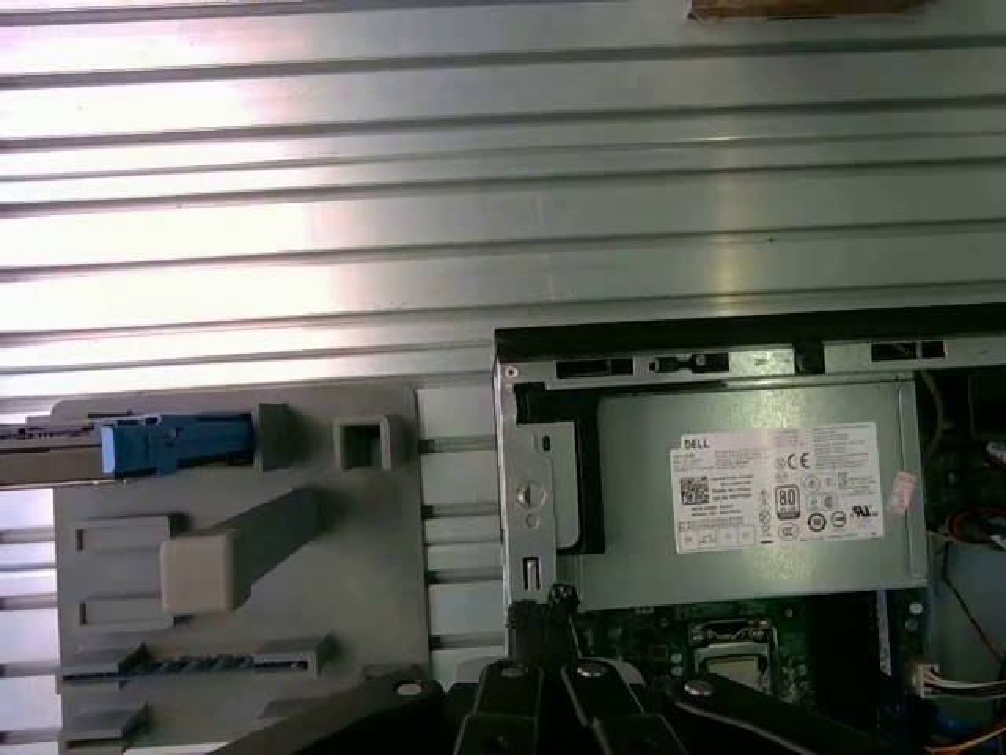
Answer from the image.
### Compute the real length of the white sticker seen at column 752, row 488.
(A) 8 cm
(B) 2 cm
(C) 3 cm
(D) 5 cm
(A)

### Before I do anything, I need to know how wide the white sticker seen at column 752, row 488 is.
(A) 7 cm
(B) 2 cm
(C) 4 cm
(C)

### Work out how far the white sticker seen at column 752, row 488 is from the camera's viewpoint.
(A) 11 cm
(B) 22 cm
(B)

